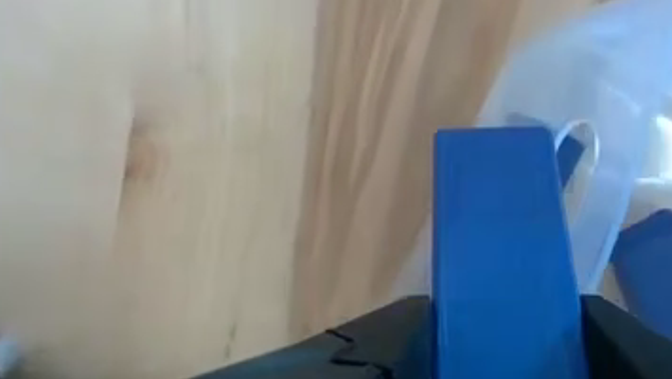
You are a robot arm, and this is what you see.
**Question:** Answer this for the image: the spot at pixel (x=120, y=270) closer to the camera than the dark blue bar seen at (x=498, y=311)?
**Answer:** No.

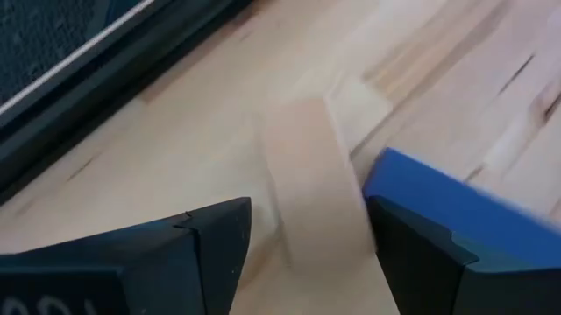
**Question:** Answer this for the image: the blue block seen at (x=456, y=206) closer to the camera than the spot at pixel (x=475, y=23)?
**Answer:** Yes.

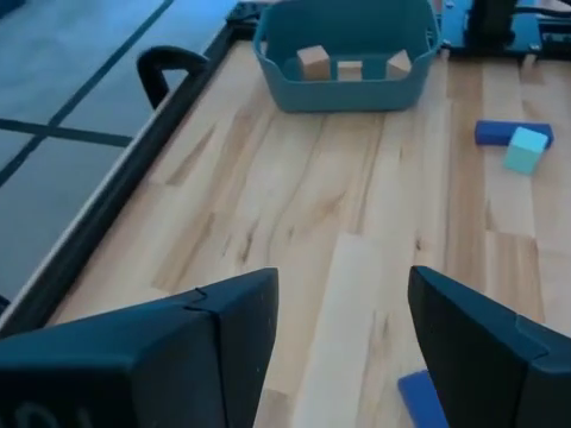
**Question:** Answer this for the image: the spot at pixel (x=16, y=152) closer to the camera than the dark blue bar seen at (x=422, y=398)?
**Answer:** No.

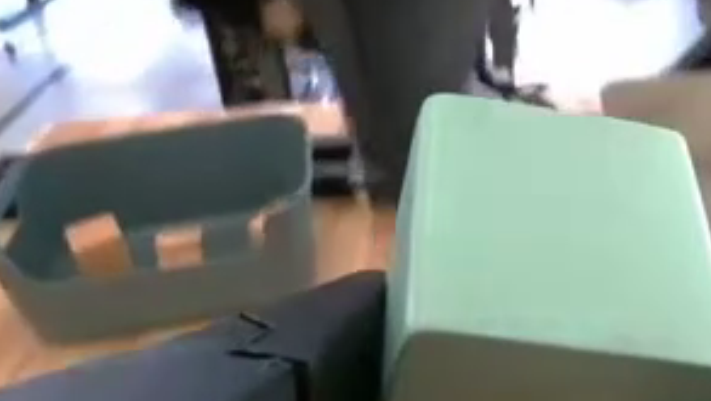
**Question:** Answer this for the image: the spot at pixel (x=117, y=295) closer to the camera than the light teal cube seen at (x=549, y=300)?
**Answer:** No.

